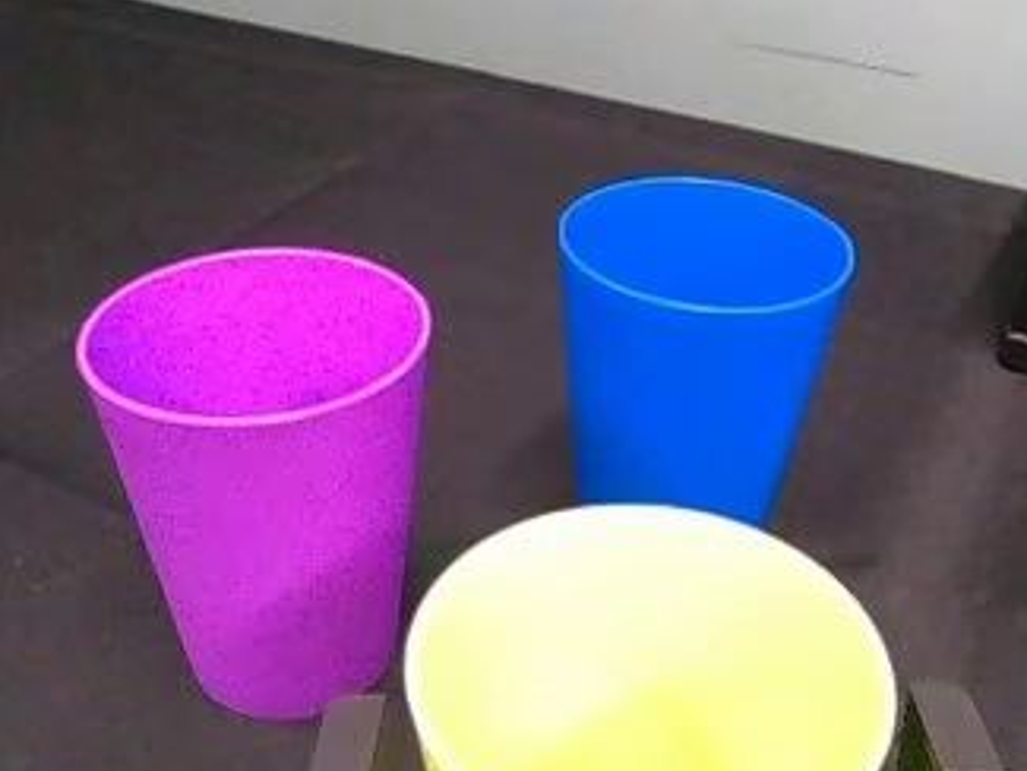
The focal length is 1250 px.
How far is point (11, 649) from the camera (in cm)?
26.9
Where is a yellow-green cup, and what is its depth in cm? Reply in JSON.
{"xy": [649, 744], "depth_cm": 20.0}
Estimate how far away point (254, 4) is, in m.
0.980
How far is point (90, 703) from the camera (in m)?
0.258
